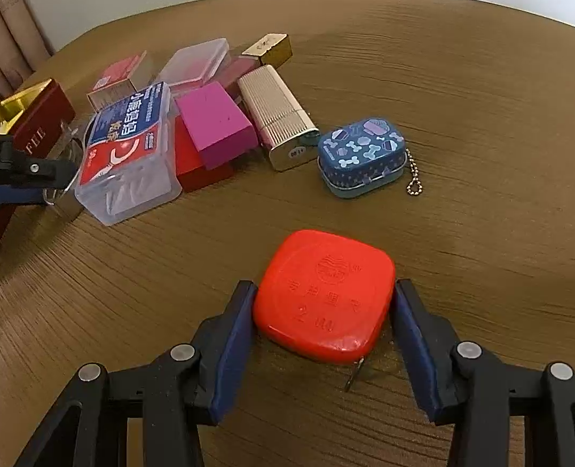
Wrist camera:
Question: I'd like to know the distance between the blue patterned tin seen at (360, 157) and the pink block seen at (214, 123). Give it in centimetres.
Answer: Around 7.7 cm.

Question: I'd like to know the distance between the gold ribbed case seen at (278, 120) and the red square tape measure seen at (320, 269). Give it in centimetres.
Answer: Around 8.7 cm.

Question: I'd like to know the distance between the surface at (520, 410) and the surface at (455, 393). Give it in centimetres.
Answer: Around 2.0 cm.

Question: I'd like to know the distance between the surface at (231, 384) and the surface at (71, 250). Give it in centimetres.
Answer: Around 15.8 cm.

